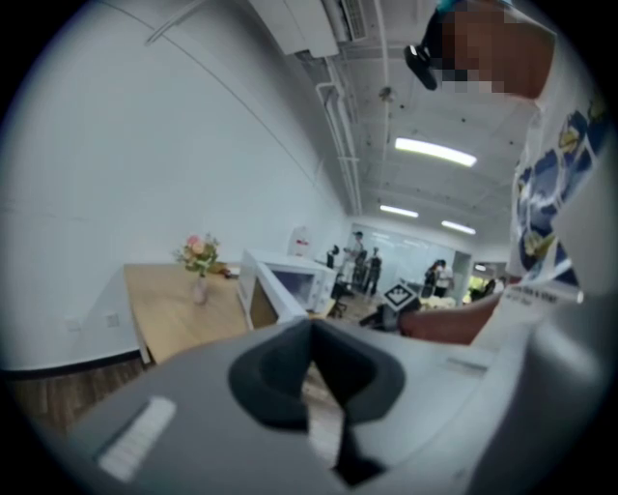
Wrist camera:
proximity winner the spot at <393, 264> vs the spot at <328, 192>	The spot at <328, 192>.
the spot at <357, 124> depth (from camera)	1.9 meters.
the spot at <282, 237> z distance from camera	2.0 meters.
camera range to the spot at <416, 173>	3.1 meters.
straight-line distance the spot at <393, 264> to the spot at <416, 173>	3.0 meters.
the spot at <393, 186> z distance from camera	4.1 meters.
the spot at <282, 237> → the spot at <393, 186> length	4.2 meters.
